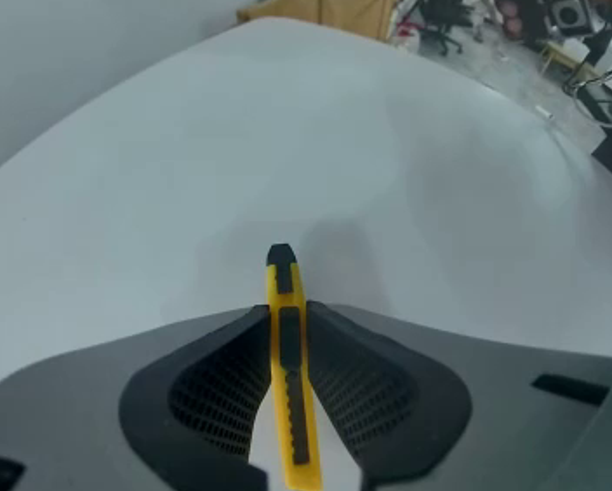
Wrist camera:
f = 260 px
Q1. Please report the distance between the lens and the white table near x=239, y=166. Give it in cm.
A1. Close to 17.3 cm.

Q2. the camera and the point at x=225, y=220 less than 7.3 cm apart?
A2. No.

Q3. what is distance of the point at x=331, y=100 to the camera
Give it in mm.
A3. 210 mm or so.

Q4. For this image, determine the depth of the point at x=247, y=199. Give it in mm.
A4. The point at x=247, y=199 sits about 163 mm away.

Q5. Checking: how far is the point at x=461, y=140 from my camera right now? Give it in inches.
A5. I'd say 8.1 in.

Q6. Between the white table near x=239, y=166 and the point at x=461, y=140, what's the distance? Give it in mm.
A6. Around 193 mm, point to point.

